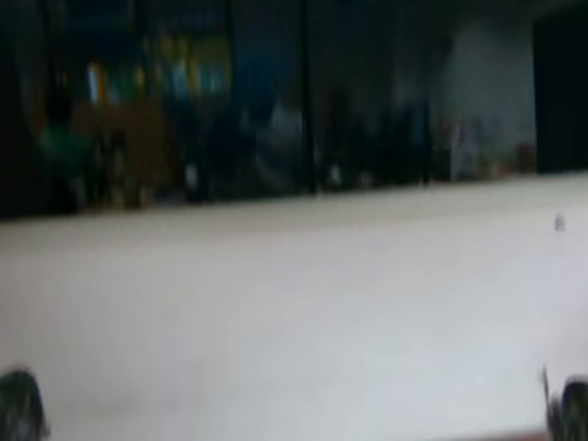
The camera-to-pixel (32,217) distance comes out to 29.0 inches.
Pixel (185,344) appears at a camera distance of 29.3 inches.
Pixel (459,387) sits 31.6 inches from the camera.
